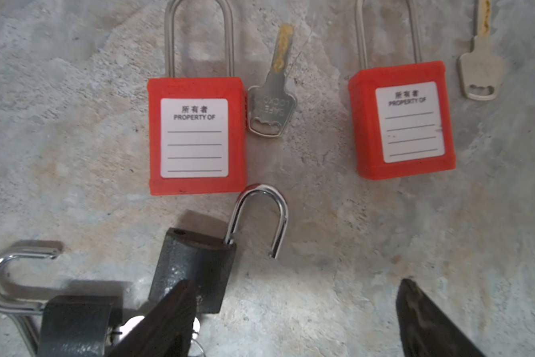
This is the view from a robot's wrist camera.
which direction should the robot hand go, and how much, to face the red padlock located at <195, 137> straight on Needs 0.037m to the left and 0.038m up to point at the red padlock located at <195, 137>.
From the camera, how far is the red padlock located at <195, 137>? I'd estimate 0.112m.
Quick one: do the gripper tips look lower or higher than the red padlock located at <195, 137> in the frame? In the frame, the gripper tips appear lower than the red padlock located at <195, 137>.
